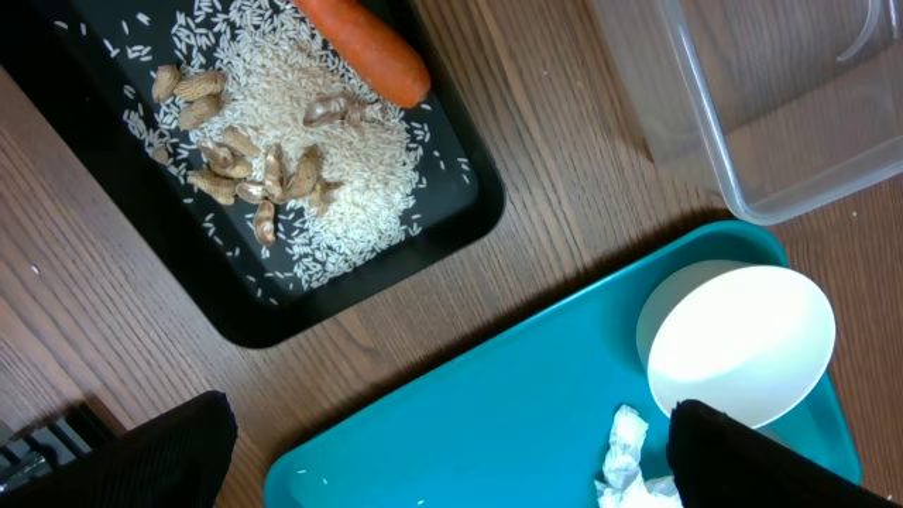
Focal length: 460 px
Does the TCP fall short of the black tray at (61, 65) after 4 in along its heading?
yes

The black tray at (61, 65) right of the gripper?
no

